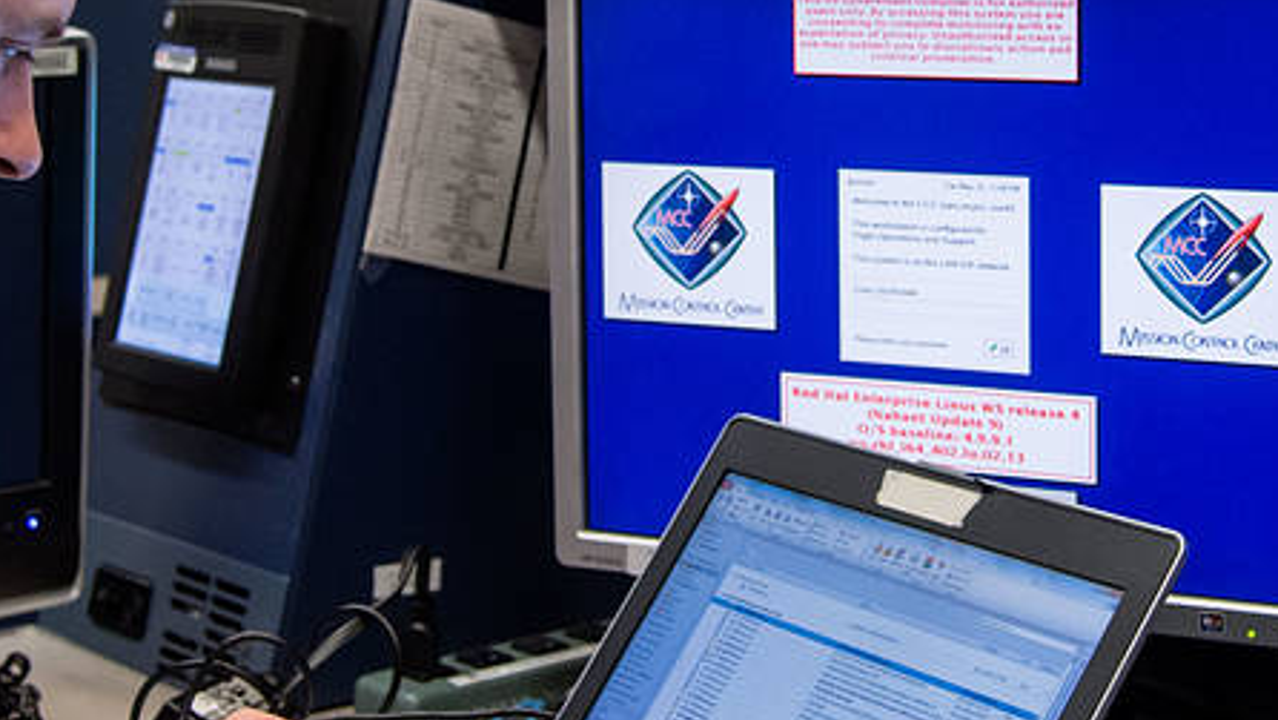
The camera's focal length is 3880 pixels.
Give the depth of the paper document on clipboard relative to the camera.
Answer: Roughly 2.36 m
camera to point (1204, 425) distance pls
Answer: Roughly 2.04 m
Please report the distance between the lens and the laptop screen near (838, 701).
Answer: Roughly 1.93 m
Distance of the flat-panel monitor near (972, 230) from the lens?
Answer: Roughly 2.09 m
